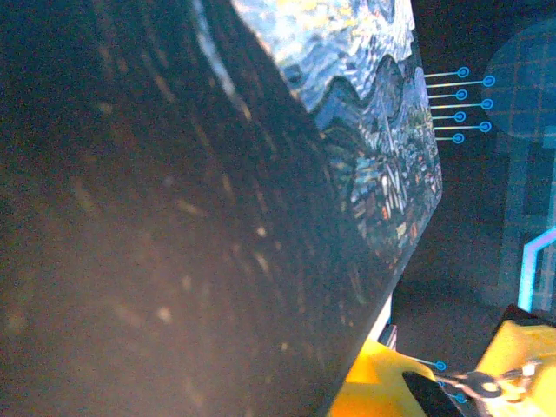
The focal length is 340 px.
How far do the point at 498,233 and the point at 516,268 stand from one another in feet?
0.211

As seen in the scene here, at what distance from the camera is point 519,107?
536 mm

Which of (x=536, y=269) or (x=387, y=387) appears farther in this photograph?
(x=536, y=269)

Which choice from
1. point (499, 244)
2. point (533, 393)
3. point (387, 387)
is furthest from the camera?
point (499, 244)

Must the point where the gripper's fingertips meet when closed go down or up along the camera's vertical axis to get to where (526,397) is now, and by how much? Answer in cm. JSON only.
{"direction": "down", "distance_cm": 3.6}

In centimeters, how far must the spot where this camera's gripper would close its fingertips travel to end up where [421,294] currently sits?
63.0

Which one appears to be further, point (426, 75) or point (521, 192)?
point (426, 75)

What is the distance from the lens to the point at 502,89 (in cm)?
54.5

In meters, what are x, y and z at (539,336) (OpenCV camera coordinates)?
(0.116, 0.057, 0.149)

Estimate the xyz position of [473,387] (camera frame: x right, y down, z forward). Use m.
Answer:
(0.090, 0.083, 0.154)

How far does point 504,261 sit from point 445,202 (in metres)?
0.137

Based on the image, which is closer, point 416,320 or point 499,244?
point 499,244

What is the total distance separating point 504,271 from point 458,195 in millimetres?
150

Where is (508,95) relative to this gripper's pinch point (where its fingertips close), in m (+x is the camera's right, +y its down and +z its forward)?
(0.373, -0.216, 0.449)

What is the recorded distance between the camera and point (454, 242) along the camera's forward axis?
60.7 cm

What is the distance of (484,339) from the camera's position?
1.968 feet

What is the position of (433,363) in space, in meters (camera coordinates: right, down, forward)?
(0.300, 0.301, 0.648)

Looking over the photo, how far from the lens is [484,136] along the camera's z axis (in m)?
0.565

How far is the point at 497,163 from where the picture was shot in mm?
561

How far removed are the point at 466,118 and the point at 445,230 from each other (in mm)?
199

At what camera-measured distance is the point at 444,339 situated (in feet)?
2.078

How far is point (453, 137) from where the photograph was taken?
589 millimetres

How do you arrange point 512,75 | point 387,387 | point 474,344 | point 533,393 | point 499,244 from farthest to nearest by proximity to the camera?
point 474,344
point 499,244
point 512,75
point 533,393
point 387,387

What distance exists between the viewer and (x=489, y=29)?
54.4 centimetres

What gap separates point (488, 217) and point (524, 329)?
495 mm

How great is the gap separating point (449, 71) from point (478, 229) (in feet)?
0.915

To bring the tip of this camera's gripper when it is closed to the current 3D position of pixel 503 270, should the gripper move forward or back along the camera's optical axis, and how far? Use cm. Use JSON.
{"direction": "forward", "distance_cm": 48.1}
